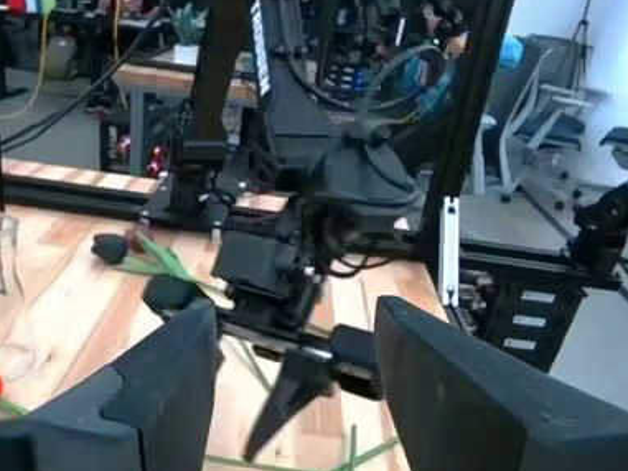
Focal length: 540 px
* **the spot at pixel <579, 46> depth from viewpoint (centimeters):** 417.1
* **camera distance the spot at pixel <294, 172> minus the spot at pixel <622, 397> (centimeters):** -164.6
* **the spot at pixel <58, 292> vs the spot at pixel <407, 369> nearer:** spot at pixel <407, 369>
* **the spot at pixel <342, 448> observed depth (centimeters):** 45.4
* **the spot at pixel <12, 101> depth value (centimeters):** 374.4
